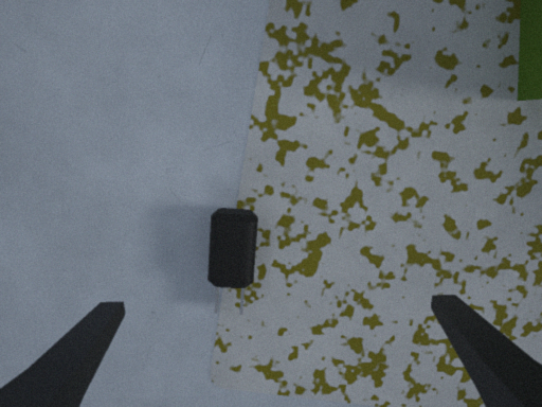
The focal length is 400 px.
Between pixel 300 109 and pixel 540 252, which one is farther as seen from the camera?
pixel 540 252

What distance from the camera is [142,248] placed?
0.675 feet

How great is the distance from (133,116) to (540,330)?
0.249 m

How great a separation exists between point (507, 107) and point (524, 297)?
0.105 meters

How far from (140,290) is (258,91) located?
11.9 centimetres

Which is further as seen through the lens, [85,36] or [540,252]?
[540,252]

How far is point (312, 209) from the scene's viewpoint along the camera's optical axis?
20.6 cm

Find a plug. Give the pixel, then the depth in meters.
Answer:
[232,250], 0.189 meters

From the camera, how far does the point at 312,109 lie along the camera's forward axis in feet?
0.643

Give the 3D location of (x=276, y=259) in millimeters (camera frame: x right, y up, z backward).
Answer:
(3, -29, -211)

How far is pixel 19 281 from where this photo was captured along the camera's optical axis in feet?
0.674

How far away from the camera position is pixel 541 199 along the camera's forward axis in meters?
0.212

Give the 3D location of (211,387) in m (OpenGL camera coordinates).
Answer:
(-0.033, -0.103, -0.224)

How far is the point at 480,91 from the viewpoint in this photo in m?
0.199

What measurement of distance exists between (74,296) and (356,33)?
0.193m

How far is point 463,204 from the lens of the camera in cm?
21.0

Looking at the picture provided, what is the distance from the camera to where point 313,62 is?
0.192m
